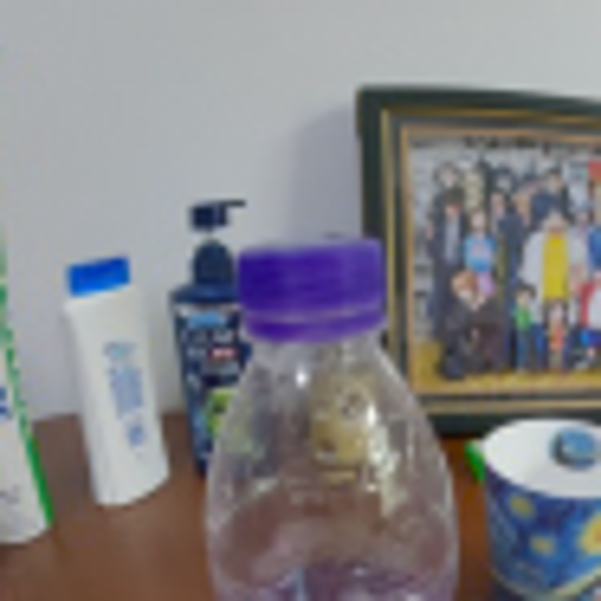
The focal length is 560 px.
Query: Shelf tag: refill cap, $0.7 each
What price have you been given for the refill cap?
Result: $0.7 each
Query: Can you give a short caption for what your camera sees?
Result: Bottles, a cup and a framed picture
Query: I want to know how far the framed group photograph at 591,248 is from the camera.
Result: Roughly 518 millimetres
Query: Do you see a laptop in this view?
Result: No
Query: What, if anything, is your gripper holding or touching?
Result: No gripper is visible in the photo, so I can't see it holding or touching anything.
